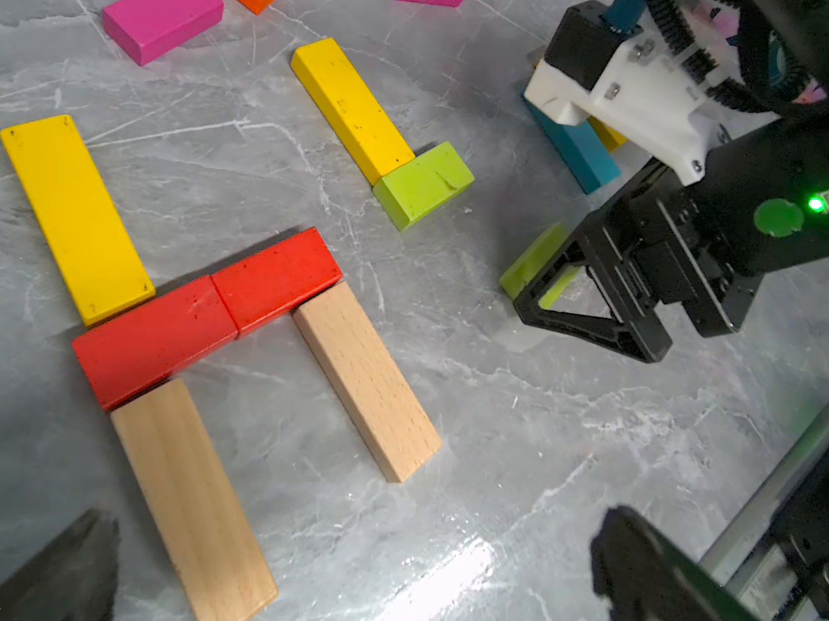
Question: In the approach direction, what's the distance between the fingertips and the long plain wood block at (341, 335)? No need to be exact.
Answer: 14 centimetres forward.

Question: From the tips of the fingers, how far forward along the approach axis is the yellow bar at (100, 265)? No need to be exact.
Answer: 12 centimetres forward.

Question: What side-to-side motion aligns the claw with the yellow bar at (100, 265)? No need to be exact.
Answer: Should be 12 centimetres to the left.

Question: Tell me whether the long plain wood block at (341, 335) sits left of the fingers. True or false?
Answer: True.

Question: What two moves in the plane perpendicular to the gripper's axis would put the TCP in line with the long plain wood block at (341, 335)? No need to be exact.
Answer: Move 1 centimetre to the left and 6 centimetres down.

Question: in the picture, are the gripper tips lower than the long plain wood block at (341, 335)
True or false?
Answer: True.

